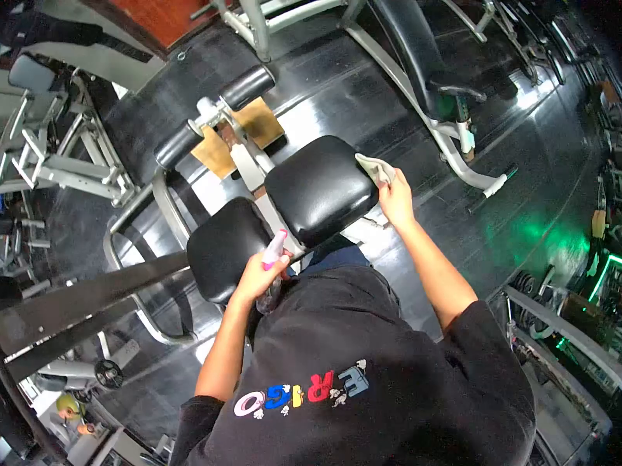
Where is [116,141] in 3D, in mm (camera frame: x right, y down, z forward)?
(-1356, -682, 1185)

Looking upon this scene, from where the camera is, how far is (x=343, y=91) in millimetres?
1217

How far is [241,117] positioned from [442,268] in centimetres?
99.7

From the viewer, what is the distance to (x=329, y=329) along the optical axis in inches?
11.68

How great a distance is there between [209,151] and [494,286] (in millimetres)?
1982

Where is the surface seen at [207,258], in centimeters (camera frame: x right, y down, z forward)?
(-27.6, 6.6, 59.3)

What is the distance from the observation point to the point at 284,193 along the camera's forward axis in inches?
22.41

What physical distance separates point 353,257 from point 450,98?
0.98 m

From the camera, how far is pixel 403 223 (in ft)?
1.47

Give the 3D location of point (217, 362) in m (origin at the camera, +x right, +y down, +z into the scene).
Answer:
(-0.165, 0.230, 0.357)

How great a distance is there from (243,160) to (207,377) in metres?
0.65

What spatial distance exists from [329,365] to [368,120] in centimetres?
133.2

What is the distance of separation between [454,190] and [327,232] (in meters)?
1.12

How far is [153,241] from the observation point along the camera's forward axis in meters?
1.30

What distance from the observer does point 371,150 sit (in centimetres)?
129.5

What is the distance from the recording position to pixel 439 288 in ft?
1.17

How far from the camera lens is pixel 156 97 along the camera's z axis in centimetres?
121.8

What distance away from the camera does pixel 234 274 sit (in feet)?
1.84
